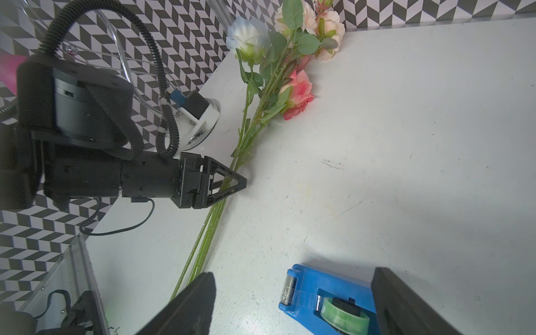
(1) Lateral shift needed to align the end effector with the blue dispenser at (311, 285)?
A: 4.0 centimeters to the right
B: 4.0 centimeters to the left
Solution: A
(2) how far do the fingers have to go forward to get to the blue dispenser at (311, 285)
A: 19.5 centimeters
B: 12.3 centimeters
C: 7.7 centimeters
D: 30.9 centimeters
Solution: C
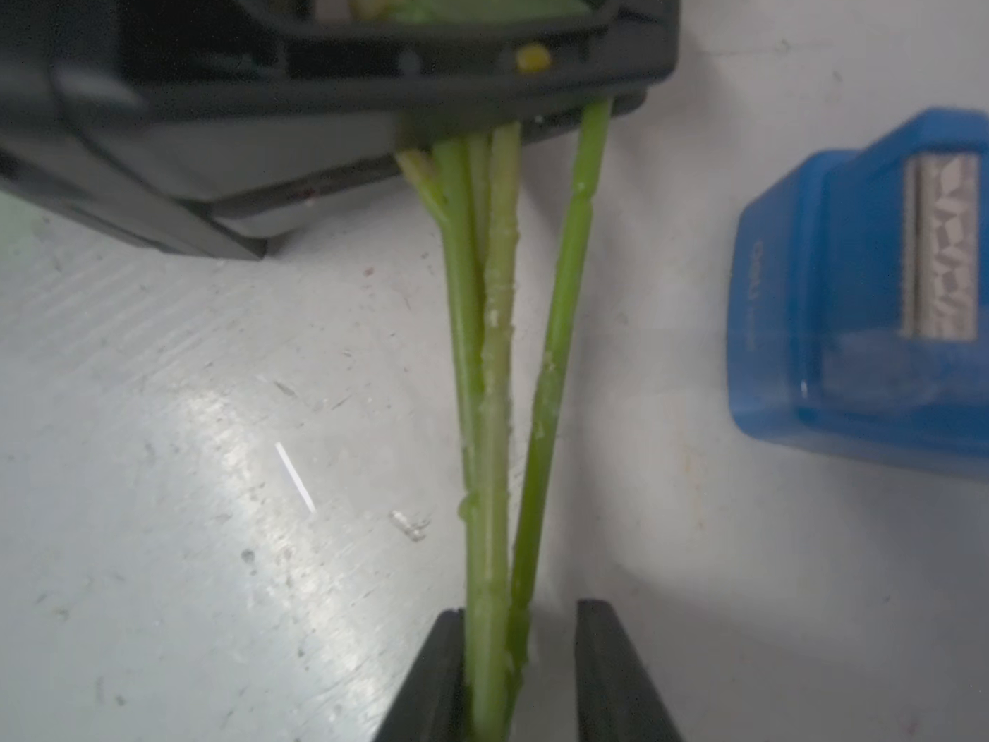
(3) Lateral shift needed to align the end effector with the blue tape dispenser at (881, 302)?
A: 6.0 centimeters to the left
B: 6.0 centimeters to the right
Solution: B
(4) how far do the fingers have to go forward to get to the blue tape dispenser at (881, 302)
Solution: 0.9 centimeters
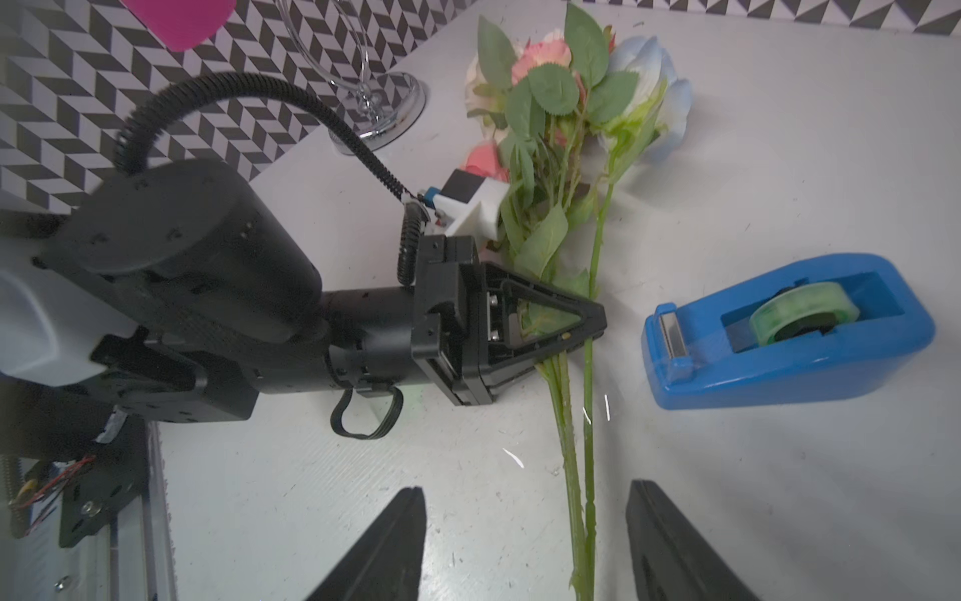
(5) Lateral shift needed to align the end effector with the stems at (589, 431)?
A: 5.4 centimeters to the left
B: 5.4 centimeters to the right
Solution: B
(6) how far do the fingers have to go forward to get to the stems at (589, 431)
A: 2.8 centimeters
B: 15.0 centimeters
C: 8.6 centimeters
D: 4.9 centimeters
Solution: C
